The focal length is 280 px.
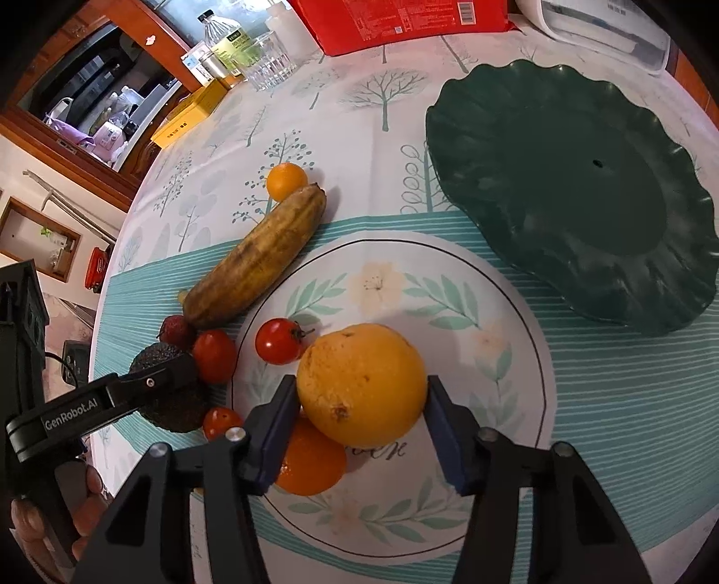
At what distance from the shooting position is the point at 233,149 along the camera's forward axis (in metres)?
0.27

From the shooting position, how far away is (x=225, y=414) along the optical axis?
0.493 feet

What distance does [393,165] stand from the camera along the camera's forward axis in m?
0.18

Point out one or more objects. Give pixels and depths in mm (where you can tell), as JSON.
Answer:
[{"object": "drinking glass", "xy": [272, 62]}, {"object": "red package", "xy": [399, 17]}, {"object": "yellow box", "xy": [188, 121], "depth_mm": 366}, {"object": "empty dark green wavy plate", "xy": [579, 192], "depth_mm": 117}, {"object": "large yellow-orange citrus", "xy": [361, 382], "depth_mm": 92}]

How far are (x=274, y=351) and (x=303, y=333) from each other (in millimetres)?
20

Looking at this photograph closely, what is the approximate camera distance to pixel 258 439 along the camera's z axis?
0.237 feet

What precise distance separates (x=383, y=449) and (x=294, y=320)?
87 millimetres

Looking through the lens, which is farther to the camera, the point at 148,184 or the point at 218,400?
the point at 148,184

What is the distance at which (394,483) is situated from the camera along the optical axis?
12.3 centimetres

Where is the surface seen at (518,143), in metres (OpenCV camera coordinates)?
(0.106, -0.112, 0.138)

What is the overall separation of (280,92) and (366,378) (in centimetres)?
39.2

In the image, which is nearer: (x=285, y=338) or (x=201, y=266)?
(x=285, y=338)

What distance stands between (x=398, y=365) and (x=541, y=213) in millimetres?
117

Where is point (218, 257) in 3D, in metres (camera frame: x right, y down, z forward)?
(-0.125, -0.045, 0.215)

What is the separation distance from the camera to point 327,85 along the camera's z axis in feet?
0.81

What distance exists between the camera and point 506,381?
0.390 feet

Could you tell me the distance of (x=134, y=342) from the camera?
245mm

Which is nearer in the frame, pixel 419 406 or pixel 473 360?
pixel 419 406
